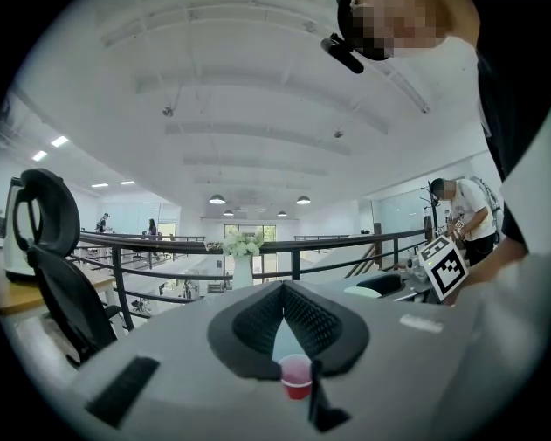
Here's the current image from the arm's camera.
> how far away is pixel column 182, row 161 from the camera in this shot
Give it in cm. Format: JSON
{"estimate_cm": 378.8}
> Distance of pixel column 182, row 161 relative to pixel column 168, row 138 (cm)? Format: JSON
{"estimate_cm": 112.7}
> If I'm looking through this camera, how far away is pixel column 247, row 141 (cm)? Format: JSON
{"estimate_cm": 333.8}
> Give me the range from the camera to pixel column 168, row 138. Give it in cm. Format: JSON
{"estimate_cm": 272.2}
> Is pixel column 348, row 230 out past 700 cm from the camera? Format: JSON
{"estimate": false}
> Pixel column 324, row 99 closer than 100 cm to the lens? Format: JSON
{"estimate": false}
